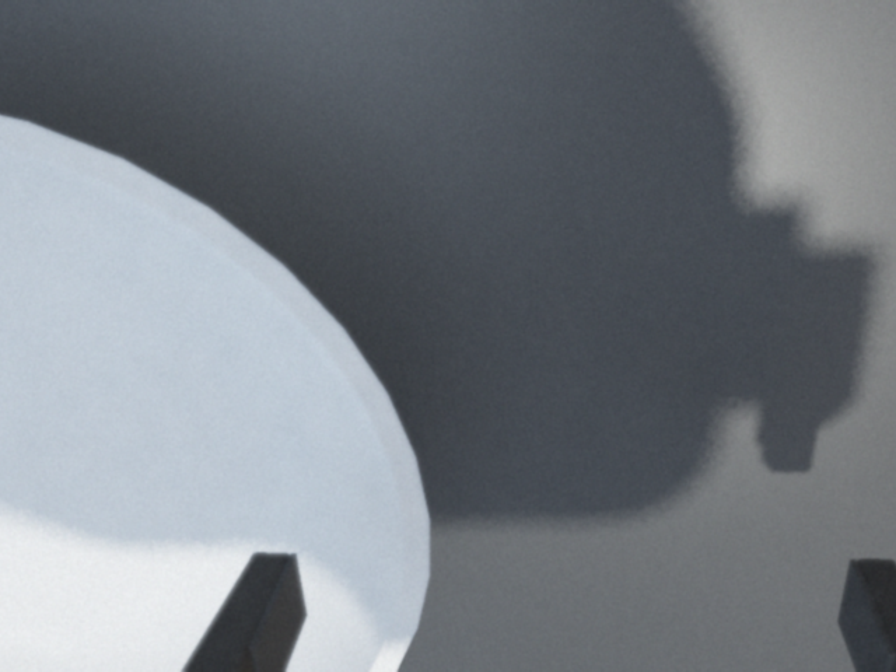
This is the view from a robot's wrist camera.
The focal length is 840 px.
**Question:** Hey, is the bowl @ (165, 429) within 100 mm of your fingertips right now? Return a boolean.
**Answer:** True

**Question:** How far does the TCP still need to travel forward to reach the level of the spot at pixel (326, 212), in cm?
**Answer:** 2.3 cm ahead.

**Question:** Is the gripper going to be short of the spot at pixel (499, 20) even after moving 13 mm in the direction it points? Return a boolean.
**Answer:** True

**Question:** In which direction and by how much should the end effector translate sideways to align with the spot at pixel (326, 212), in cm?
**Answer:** 3.1 cm left or so.

